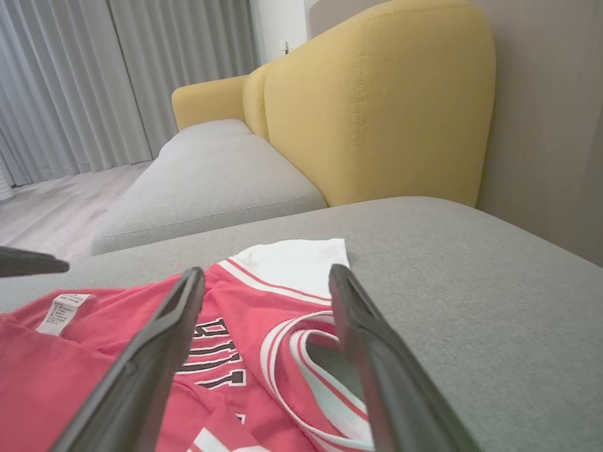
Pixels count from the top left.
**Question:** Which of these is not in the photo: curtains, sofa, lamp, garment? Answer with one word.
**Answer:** Lamp

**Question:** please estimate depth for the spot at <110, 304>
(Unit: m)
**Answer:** 0.292

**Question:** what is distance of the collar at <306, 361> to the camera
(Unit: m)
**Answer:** 0.186

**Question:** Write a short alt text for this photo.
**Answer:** A red and white garment lies on a grey sofa with a yellow backrest, seen between two dark gripper fingers.

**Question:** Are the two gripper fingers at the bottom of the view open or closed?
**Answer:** Open, with a gap between them

